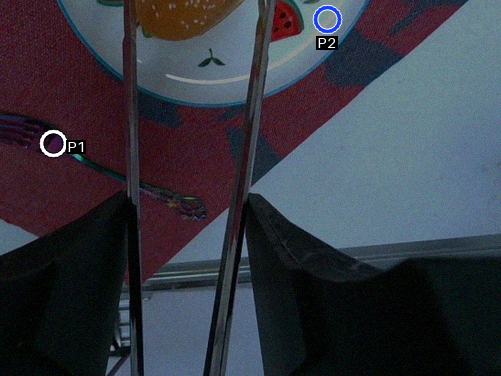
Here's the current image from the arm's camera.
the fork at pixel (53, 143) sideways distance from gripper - left: 10.8 centimetres
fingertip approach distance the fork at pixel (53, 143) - 10.0 centimetres
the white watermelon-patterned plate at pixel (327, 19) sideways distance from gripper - right: 9.2 centimetres
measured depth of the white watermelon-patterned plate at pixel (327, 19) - 24.7 centimetres
